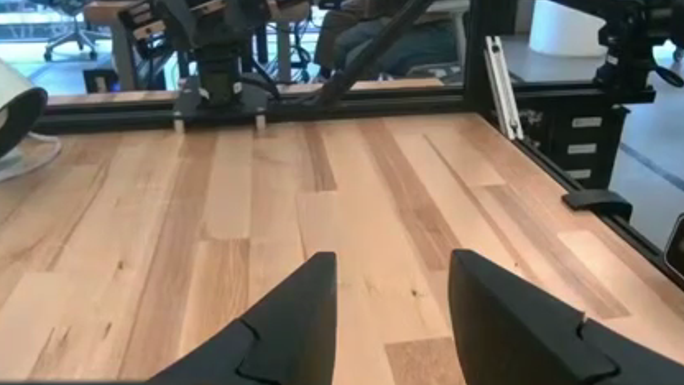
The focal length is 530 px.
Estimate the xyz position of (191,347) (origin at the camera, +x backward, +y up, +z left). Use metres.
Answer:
(-0.347, -0.100, 0.097)

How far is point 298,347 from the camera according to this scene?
0.217ft

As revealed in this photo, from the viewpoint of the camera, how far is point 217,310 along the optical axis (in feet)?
1.25

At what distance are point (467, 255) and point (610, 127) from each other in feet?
2.59

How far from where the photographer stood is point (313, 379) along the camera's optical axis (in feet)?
0.25

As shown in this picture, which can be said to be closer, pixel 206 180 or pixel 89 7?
pixel 206 180

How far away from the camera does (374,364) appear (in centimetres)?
33.3

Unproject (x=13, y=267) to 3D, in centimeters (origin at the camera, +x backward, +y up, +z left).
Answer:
(-43.0, -6.0, 26.3)

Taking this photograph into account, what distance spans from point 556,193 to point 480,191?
0.08 meters

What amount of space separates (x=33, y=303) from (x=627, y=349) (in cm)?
41.9

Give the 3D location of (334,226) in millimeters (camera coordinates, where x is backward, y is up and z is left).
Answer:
(-484, -30, 6)

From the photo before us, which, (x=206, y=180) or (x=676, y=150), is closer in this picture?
(x=206, y=180)

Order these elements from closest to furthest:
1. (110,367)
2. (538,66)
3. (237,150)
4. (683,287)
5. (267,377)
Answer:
1. (267,377)
2. (110,367)
3. (683,287)
4. (237,150)
5. (538,66)

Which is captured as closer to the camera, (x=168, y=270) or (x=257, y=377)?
(x=257, y=377)

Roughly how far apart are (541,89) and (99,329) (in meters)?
0.66

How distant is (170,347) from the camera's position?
13.69 inches

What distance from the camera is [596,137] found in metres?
0.79

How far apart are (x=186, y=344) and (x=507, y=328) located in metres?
0.31

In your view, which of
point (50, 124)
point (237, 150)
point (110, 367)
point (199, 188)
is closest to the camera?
point (110, 367)

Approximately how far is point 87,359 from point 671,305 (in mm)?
400

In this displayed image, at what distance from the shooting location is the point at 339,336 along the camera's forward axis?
35.5cm

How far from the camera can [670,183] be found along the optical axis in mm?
2324

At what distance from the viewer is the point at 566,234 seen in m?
0.47
